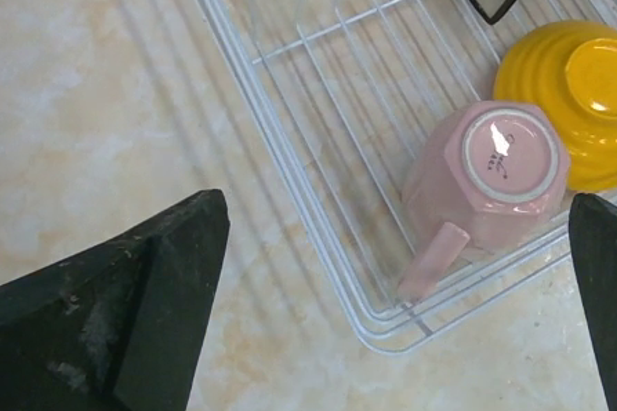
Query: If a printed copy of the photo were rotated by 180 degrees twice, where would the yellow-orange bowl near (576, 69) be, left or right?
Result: Right.
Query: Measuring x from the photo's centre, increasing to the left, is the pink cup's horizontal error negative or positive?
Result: Negative.
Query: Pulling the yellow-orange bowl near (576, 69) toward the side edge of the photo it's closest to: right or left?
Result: Right.
